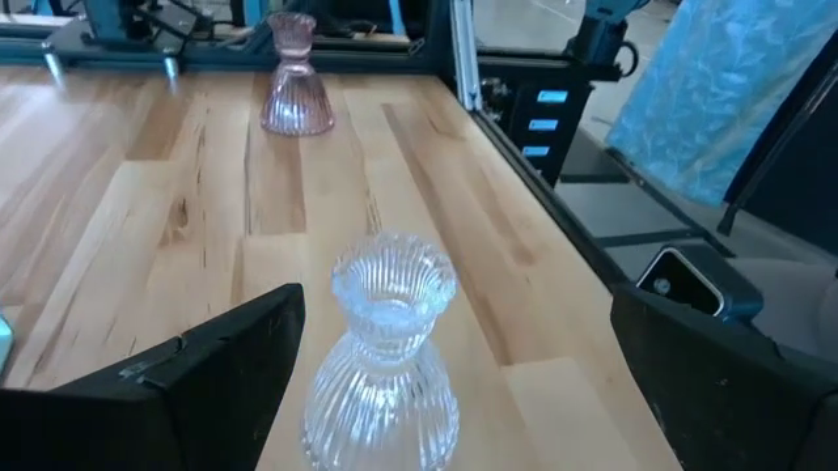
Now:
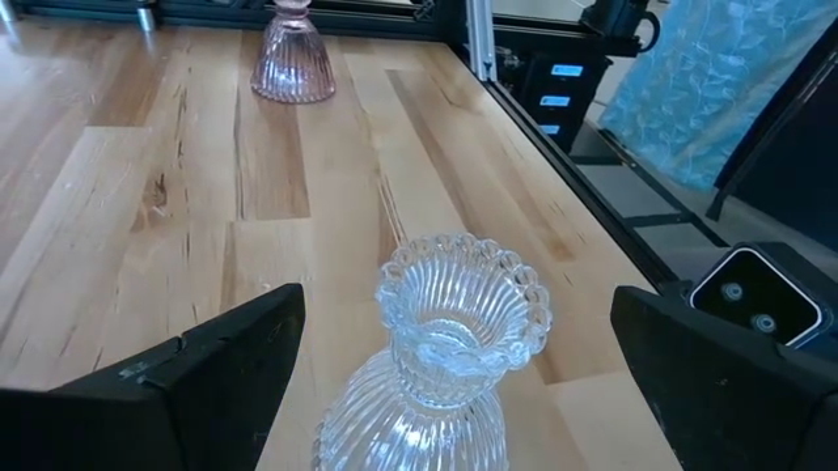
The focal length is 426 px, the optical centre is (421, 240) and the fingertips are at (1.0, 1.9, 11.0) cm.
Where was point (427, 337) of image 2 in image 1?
[374, 308]
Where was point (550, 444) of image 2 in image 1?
[498, 414]
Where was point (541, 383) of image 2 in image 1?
[495, 366]
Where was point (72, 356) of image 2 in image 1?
[113, 342]
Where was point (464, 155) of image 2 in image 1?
[446, 177]
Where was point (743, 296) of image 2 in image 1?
[670, 290]
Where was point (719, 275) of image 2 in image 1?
[652, 273]
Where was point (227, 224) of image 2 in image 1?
[237, 239]
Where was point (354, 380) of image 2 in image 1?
[324, 363]
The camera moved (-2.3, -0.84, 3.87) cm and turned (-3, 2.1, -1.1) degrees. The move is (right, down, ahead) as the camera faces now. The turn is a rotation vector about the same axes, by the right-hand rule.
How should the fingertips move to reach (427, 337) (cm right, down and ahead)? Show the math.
Same point in image 1: (374, 308)
Lens distortion: small
With the camera's turn undone = (374, 308) rotated by (3, -2.1, 1.1) degrees = (357, 285)
Disparity in x = 357 - 427 = -70 px
Pixels from centre = 357 - 421 = -64 px
Depth = (focal length × move right - pixels from centre × move ahead) / disparity = (426 × (-2.3) - (-64) × 3.87) / (-70) = (-979.8 - (-247.68)) / (-70) = -732.12 / (-70) = 10.5 cm
Right of the camera = (x - centre x) × depth / focal length = (427 - 421) × 10.5 / 426 = 0.1 cm
Down from the camera = (y - centre y) × depth / focal length = (337 - 240) × 10.5 / 426 = 2.4 cm
From the fingertips = (right, down, depth) - fingertips = (0.1, 2.4, 10.5) - (1.0, 1.9, 11.0) = (-0.9, 0.5, -0.5) cm
Between the fingers? yes
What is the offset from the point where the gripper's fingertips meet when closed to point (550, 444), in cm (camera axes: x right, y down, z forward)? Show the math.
Same point in image 1: (498, 414)
Lens distortion: small
With the camera's turn undone = (498, 414) rotated by (3, -2.1, 1.1) degrees = (478, 389)
Disparity in x = 478 - 550 = -72 px
Pixels from centre = 478 - 421 = 57 px
Depth = (focal length × move right - pixels from centre × move ahead) / disparity = (426 × (-2.3) - 57 × 3.87) / (-72) = (-979.8 - 220.59) / (-72) = -1200.39 / (-72) = 16.7 cm
Right of the camera = (x - centre x) × depth / focal length = (550 - 421) × 16.7 / 426 = 5.1 cm
Down from the camera = (y - centre y) × depth / focal length = (444 - 240) × 16.7 / 426 = 8.0 cm
From the fingertips = (right, down, depth) - fingertips = (5.1, 8.0, 16.7) - (1.0, 1.9, 11.0) = (4.1, 6.1, 5.7) cm
Between the fingers? no
